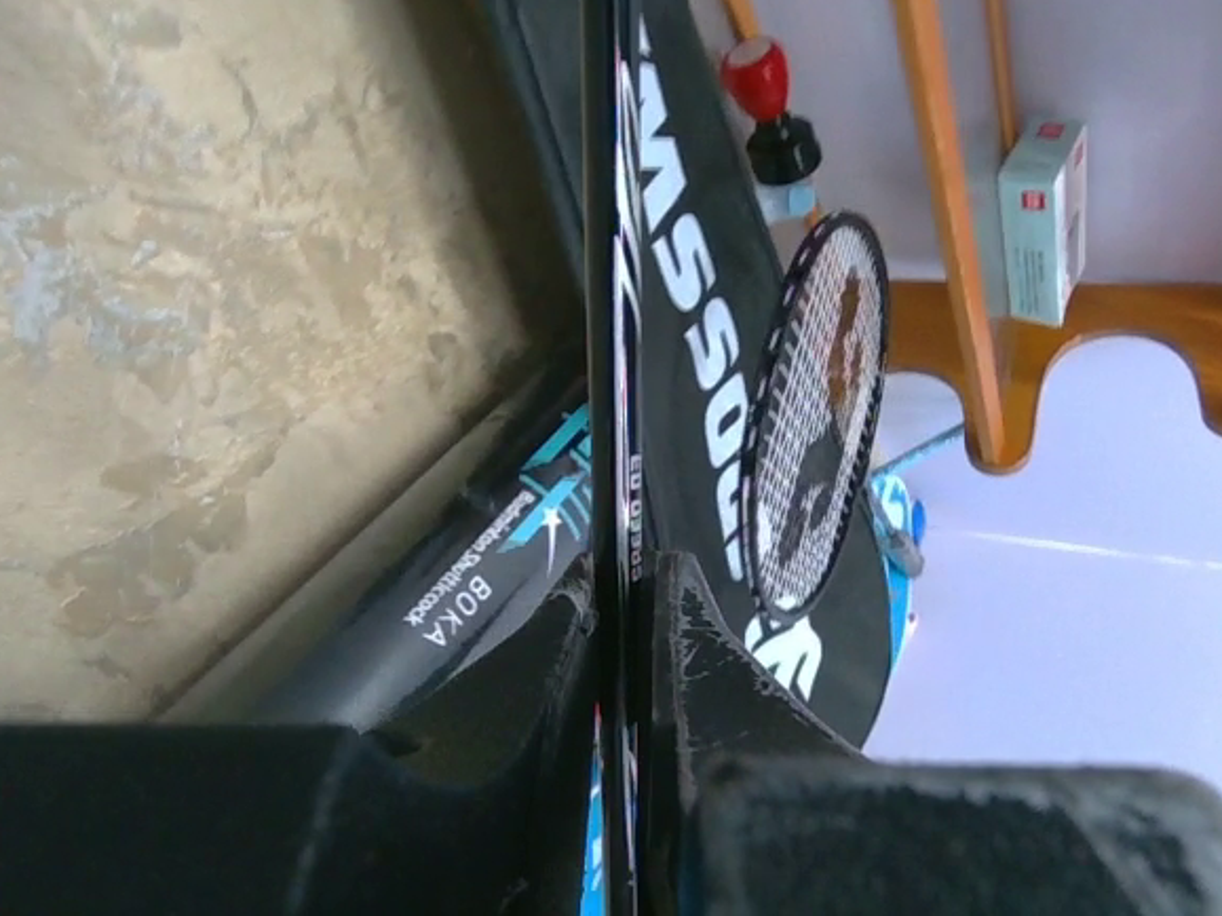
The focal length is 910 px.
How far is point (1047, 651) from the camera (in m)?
0.97
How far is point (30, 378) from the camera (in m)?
0.22
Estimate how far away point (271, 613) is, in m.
0.29
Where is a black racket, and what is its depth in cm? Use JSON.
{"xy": [811, 429], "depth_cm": 42.5}
